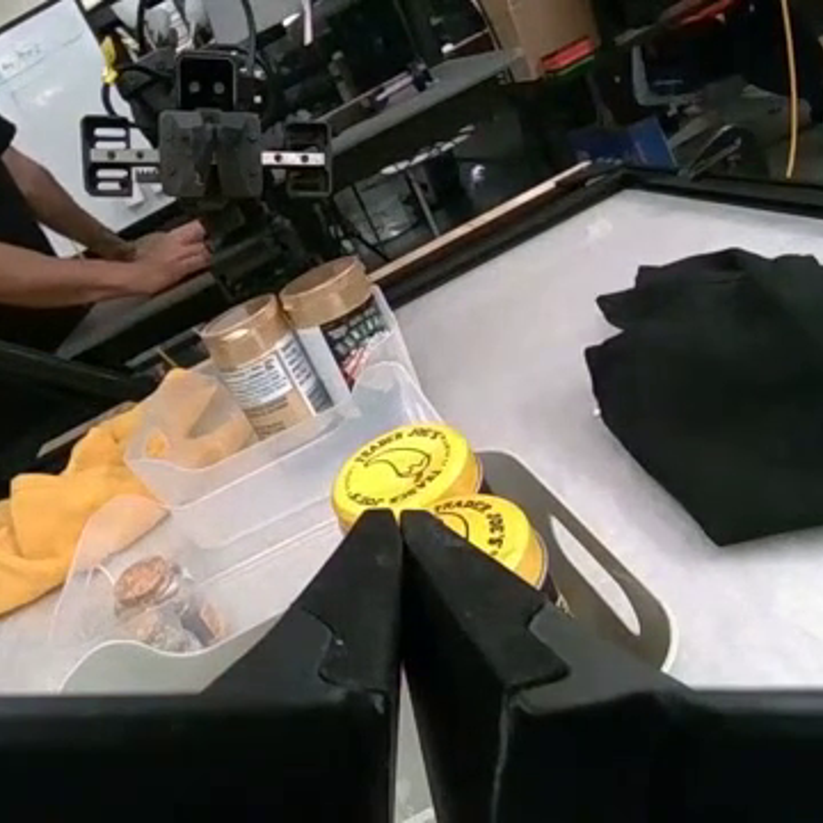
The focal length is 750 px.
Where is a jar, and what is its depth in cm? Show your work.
Position in the image: (414, 469)
Opposite edges: (331, 492), (469, 450)
Size in pixels = √((469 - 331)² + (492 - 450)²) = 144 px
Real size ≈ 4.7 cm
Distance from the camera = focal length · real size / size in pixels = 750 · 4.7 / 144 = 24.5 cm
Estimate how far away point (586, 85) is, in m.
2.579
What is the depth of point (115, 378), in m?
0.759
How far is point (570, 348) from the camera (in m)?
0.506
